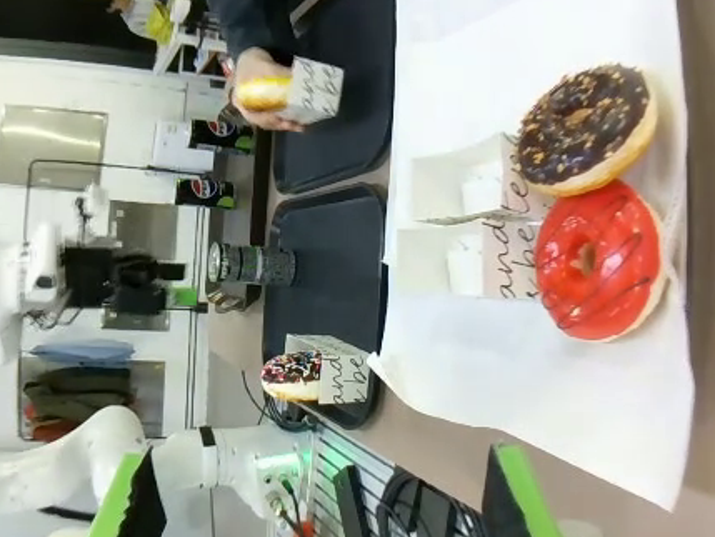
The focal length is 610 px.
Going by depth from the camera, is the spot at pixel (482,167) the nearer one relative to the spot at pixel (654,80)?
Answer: no
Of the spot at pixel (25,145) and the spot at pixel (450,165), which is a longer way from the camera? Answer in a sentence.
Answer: Seen from the camera, of the spot at pixel (25,145) and the spot at pixel (450,165) the further one is the spot at pixel (25,145).
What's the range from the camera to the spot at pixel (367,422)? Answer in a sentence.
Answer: The z-distance from the camera to the spot at pixel (367,422) is 60.4cm.
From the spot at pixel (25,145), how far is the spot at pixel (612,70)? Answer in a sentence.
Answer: Going straight from the spot at pixel (25,145) to the spot at pixel (612,70) covers 356.5cm.
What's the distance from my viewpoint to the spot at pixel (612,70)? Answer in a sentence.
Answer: The spot at pixel (612,70) has a depth from the camera of 30.6cm.
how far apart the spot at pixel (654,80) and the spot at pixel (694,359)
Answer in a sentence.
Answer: Between the spot at pixel (654,80) and the spot at pixel (694,359), the distance is 15.4cm.
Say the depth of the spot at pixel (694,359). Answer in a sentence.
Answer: From the lens, the spot at pixel (694,359) is about 29.6cm away.
